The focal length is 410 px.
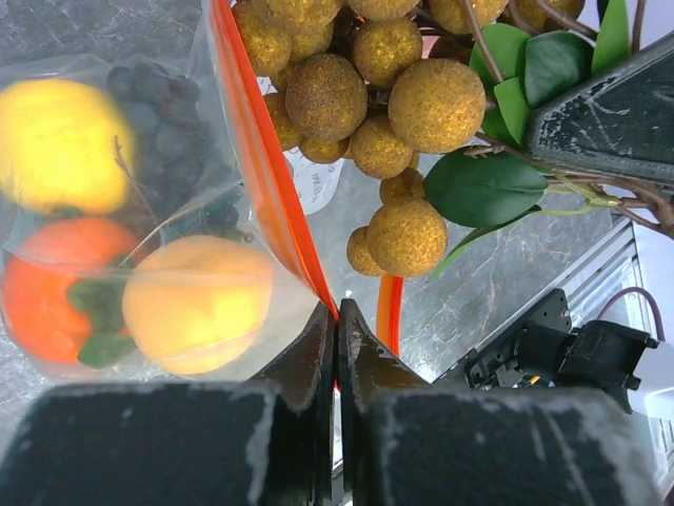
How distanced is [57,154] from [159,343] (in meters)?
0.130

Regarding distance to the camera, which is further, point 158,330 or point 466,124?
point 158,330

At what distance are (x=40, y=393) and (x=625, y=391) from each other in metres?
0.494

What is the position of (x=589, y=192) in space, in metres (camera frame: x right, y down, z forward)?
(0.078, -0.019, 0.129)

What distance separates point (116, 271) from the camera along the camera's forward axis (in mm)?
255

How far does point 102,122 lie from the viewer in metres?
0.263

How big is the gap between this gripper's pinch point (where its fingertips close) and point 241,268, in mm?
127

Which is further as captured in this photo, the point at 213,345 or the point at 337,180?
the point at 337,180

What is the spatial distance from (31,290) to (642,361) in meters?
0.512

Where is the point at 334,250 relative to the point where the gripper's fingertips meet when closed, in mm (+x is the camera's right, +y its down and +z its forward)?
(-6, -21, 240)

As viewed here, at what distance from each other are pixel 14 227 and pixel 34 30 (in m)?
0.129

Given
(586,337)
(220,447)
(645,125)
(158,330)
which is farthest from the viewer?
(586,337)

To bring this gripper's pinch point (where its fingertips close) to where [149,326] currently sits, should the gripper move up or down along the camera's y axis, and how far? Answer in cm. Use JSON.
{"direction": "down", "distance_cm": 2.4}

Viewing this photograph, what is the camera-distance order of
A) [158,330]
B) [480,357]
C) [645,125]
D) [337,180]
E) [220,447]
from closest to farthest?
[220,447]
[645,125]
[158,330]
[337,180]
[480,357]

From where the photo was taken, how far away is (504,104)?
0.119m

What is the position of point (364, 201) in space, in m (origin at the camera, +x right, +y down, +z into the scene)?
(0.021, -0.049, 0.402)

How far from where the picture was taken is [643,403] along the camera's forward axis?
0.384m

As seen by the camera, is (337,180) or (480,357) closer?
(337,180)

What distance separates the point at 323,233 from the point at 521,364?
317mm

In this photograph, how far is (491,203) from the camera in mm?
131

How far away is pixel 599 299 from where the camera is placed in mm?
634

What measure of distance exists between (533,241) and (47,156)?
523 millimetres

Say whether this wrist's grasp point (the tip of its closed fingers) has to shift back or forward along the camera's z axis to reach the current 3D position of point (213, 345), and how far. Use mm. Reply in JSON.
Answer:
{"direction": "forward", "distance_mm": 90}

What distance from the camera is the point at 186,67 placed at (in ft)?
1.010

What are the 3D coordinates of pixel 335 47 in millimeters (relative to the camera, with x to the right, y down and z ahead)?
(-3, -66, 133)

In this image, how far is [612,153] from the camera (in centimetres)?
11.3

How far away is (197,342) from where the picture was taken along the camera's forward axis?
238 millimetres
